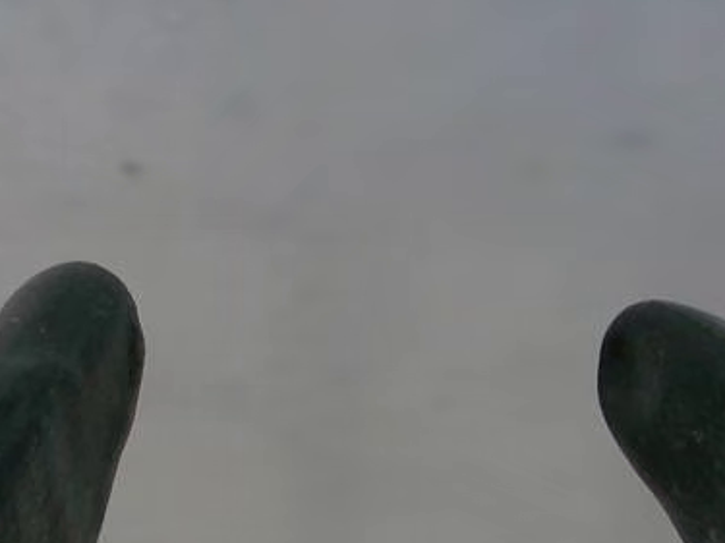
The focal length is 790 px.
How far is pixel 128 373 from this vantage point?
0.097 m

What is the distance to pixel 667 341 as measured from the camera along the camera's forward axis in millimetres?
91

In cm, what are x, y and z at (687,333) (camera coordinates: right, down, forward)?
(3.6, 0.7, 8.9)

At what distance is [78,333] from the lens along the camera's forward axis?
0.082m

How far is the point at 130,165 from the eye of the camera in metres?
0.672

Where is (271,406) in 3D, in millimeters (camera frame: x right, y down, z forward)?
(-93, 138, 795)

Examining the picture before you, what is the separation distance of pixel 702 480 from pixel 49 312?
7.2 cm

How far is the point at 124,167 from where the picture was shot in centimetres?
67.4

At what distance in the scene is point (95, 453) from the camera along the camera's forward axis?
0.081m

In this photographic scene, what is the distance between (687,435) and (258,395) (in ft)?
2.382

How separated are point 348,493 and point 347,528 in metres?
0.048

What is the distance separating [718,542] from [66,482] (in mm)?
64

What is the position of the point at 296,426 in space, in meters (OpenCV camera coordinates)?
(-0.068, 0.159, 0.802)

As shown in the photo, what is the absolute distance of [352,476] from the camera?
2.686ft

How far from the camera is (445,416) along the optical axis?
0.785 m

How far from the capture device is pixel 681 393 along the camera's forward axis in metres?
0.088
